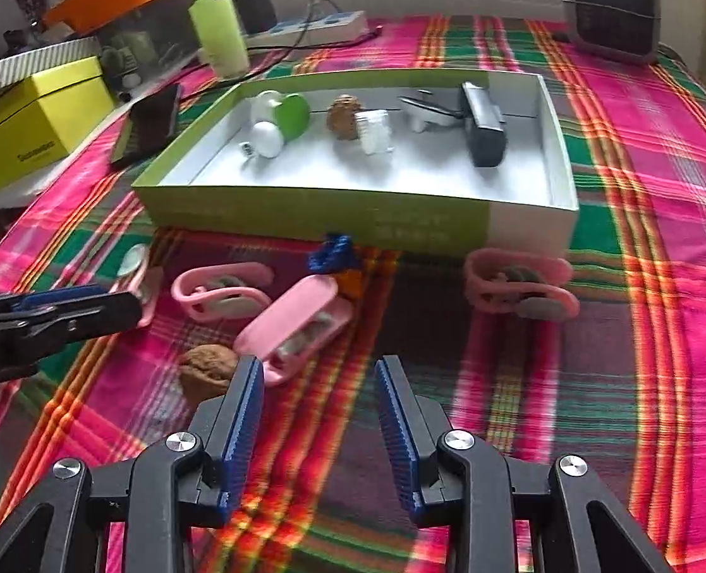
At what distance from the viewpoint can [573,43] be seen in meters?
0.326

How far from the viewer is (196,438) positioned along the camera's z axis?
0.076 m

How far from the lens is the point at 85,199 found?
29.6cm

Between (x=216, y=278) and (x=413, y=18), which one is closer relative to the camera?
(x=216, y=278)

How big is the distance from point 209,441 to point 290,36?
1.671 feet

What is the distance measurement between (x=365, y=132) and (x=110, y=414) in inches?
8.19

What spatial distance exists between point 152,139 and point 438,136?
10.36 inches

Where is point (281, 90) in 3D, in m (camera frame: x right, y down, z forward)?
(-0.055, -0.159, 0.282)

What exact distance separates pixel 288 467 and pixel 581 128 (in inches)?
10.89

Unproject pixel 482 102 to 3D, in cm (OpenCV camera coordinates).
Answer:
(8.2, -11.2, 21.2)

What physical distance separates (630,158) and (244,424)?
0.268 meters

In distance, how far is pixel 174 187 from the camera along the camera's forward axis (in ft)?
0.637

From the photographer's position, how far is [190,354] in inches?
5.68

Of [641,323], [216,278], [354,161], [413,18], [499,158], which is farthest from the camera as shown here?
[413,18]

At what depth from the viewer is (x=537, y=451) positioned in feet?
0.386

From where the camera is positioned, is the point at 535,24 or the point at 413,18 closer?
the point at 535,24

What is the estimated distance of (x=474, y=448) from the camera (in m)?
0.078

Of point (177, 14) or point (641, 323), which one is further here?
point (177, 14)

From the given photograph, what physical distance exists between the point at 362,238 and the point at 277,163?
109 millimetres

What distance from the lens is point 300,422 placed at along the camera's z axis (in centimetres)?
14.1

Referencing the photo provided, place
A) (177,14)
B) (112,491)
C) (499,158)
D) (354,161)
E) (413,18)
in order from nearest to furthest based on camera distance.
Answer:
1. (112,491)
2. (499,158)
3. (354,161)
4. (413,18)
5. (177,14)

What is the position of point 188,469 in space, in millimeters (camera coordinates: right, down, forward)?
(-33, 39, 70)

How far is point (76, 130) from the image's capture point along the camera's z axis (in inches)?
15.93
